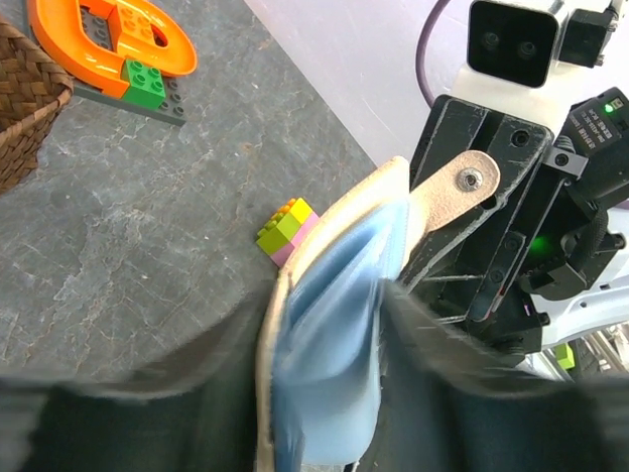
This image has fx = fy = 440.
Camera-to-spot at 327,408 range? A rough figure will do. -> 120 millimetres
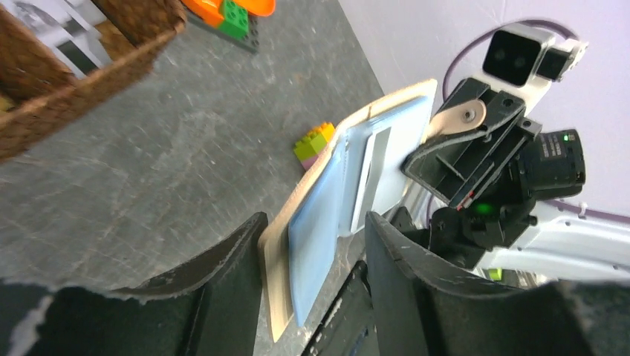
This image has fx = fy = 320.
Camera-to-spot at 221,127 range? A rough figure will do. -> 347 millimetres
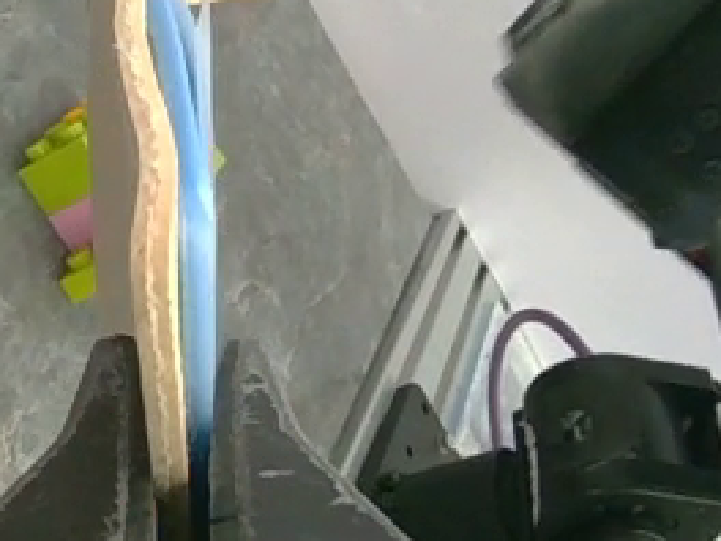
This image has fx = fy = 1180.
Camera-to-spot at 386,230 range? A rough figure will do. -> 688 millimetres
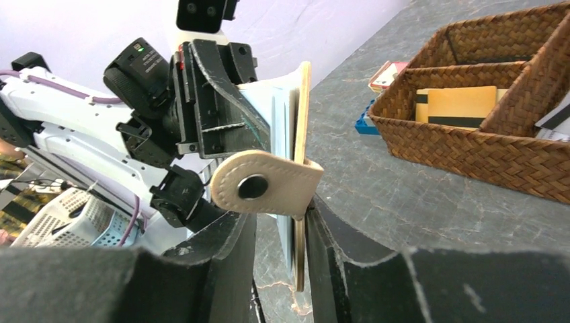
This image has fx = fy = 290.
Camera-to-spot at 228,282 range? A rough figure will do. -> 74 millimetres
